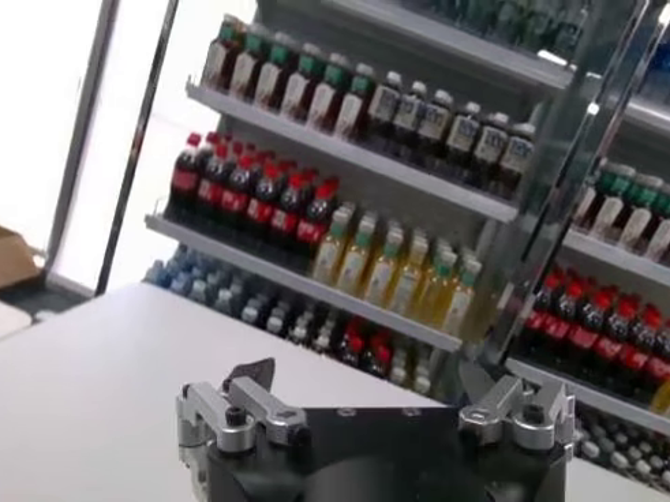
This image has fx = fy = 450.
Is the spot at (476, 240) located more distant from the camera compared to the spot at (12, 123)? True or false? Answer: false
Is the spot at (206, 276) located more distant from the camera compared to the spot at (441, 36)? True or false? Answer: true
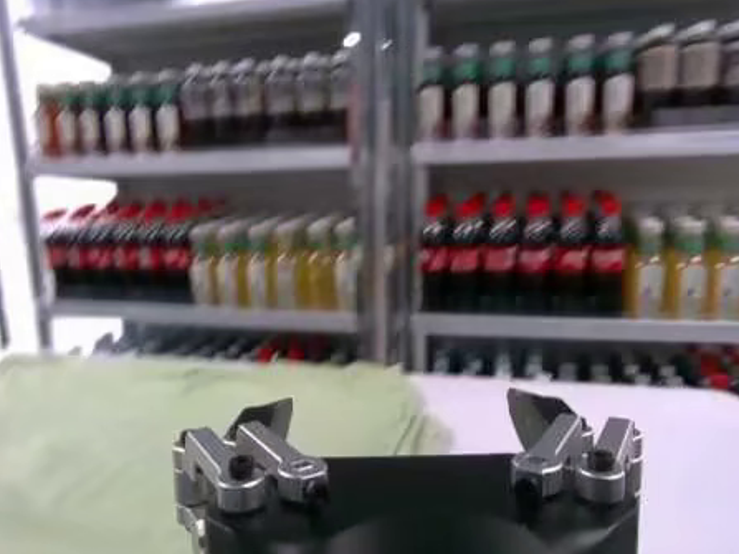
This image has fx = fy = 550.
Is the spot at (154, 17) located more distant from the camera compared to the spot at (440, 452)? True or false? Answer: true
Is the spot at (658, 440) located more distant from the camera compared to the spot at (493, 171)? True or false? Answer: false
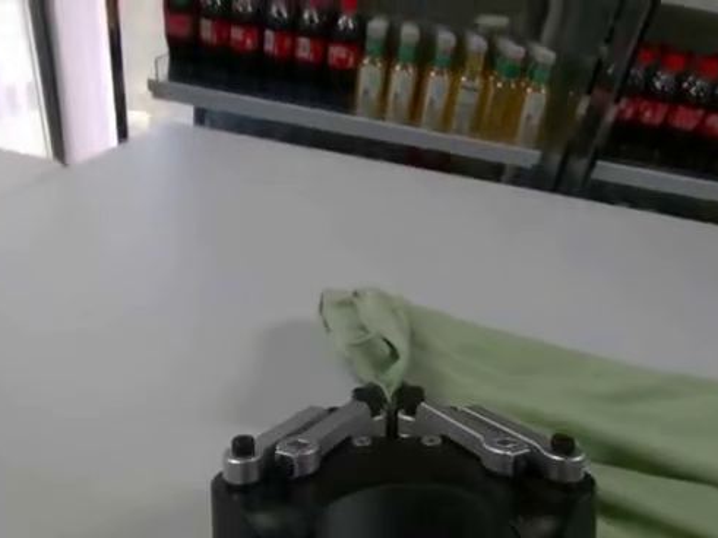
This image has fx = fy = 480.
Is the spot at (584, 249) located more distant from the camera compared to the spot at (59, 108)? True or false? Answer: false
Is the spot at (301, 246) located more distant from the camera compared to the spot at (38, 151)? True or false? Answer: false
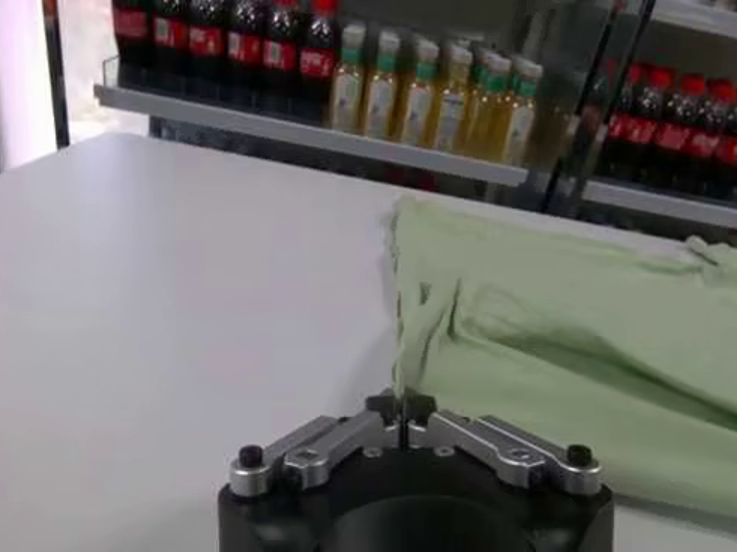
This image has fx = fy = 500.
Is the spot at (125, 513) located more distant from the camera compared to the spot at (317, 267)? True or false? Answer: false
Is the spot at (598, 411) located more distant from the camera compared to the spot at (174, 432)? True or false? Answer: true
